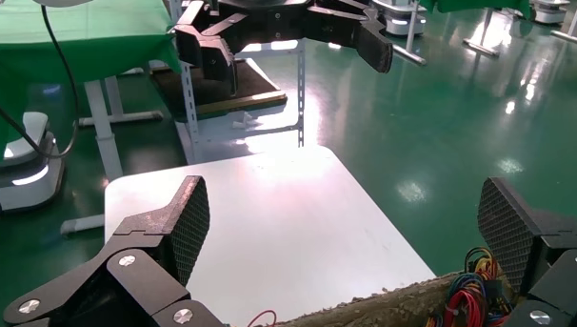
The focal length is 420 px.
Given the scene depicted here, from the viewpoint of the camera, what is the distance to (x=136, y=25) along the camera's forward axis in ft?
3.949

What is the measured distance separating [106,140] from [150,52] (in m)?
0.298

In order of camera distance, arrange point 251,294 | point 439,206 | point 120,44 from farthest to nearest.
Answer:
1. point 439,206
2. point 120,44
3. point 251,294

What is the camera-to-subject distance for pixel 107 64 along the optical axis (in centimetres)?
114.7

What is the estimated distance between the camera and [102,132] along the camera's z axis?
48.92 inches

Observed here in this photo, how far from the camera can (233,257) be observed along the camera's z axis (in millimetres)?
714

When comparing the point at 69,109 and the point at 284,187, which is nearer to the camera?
the point at 284,187

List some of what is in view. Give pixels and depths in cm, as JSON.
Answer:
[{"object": "white worktop", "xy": [290, 224], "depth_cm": 78.1}]

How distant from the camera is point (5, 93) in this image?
1148mm

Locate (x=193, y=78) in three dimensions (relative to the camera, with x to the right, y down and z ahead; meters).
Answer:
(-0.361, -0.326, 1.620)

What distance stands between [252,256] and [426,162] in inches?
52.84

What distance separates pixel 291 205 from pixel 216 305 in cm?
26.4

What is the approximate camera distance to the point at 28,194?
4.840ft

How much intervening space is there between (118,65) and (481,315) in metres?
1.098

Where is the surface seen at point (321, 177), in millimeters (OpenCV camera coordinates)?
(72, 31, 900)

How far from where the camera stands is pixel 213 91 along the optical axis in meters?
1.522

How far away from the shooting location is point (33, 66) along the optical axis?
43.89 inches

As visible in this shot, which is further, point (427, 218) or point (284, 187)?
point (427, 218)
